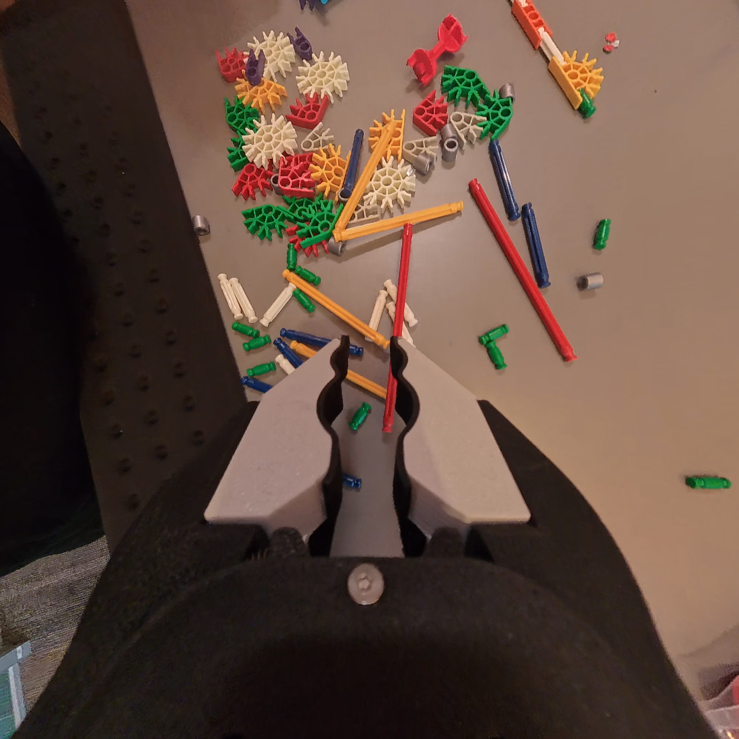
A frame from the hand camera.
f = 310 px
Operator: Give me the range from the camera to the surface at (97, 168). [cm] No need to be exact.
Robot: 21 cm.
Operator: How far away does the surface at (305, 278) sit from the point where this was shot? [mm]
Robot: 205 mm.
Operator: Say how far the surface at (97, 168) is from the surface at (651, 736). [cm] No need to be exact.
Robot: 33 cm.
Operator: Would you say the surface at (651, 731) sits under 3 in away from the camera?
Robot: Yes.
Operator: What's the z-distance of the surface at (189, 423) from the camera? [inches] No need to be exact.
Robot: 7 in.
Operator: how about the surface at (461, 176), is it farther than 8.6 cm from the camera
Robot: Yes.
